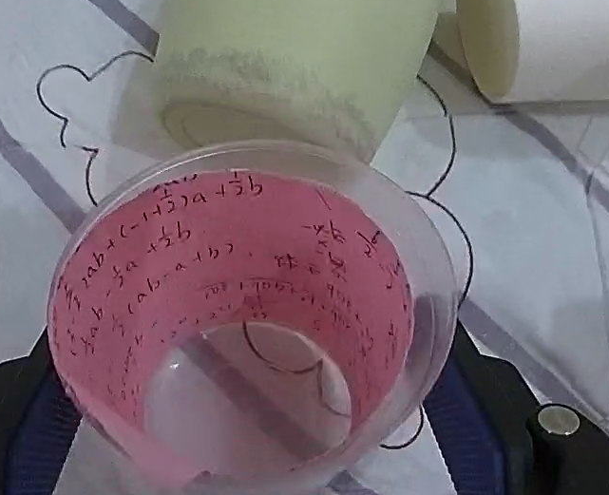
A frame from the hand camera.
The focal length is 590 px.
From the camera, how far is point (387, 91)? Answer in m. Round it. 0.14 metres
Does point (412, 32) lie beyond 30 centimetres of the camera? No
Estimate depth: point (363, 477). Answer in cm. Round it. 15 centimetres
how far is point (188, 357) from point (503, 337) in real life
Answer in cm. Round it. 9 centimetres
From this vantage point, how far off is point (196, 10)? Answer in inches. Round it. 5 inches
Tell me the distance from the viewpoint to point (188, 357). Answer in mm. 156 millimetres
